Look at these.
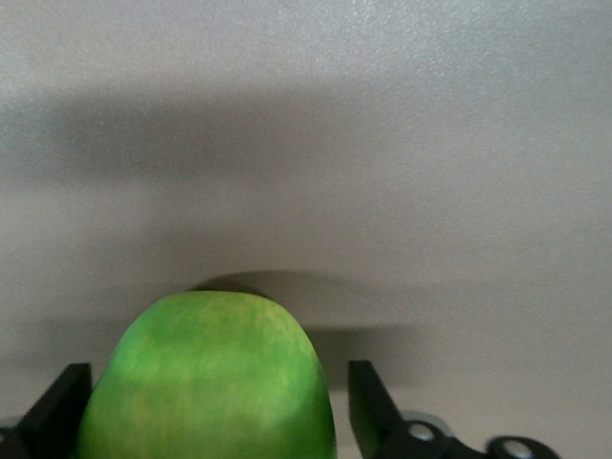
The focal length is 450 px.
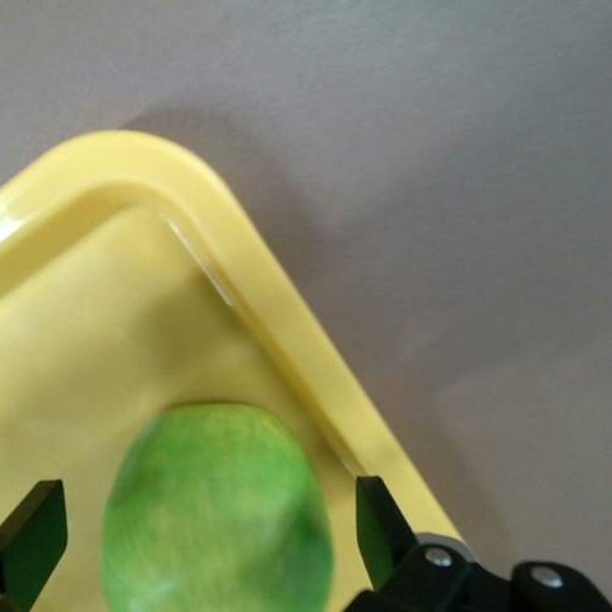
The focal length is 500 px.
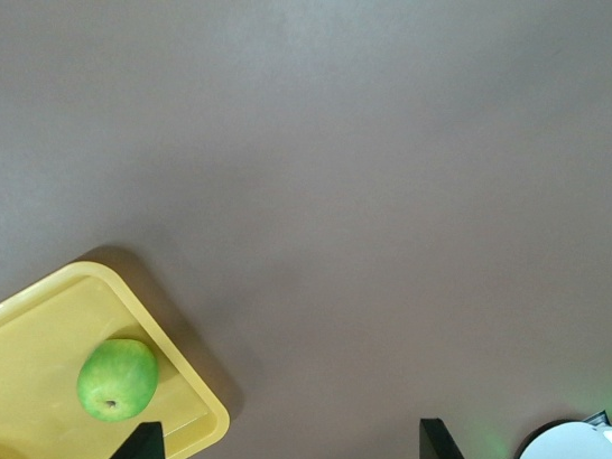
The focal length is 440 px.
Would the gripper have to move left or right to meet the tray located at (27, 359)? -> left
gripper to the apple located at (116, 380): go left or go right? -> left
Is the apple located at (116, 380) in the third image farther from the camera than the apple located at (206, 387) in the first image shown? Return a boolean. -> true
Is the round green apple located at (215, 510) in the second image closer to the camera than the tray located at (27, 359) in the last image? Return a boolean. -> true
